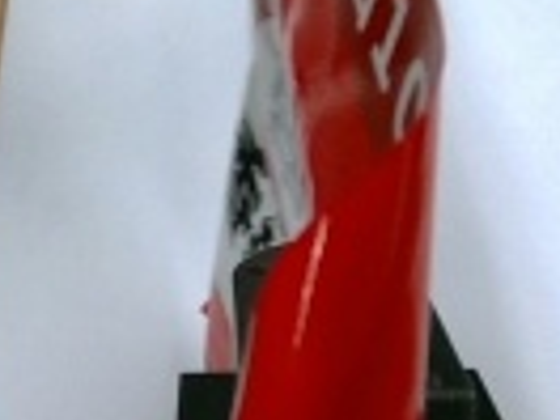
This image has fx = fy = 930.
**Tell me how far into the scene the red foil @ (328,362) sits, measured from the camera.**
Approximately 6.4 cm.

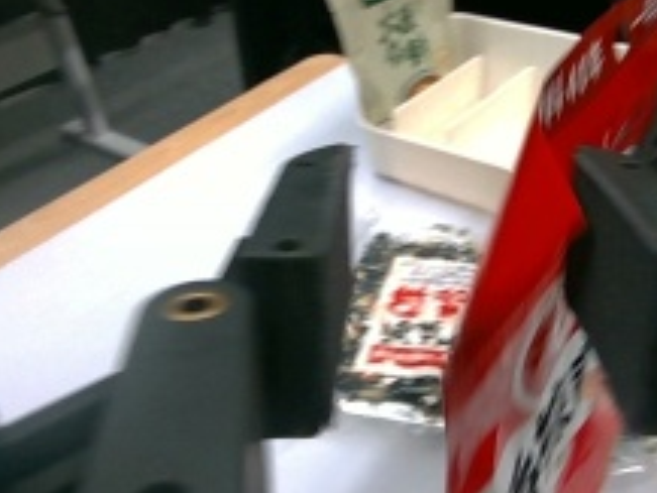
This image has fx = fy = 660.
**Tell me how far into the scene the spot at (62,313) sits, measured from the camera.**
Approximately 45.1 cm.

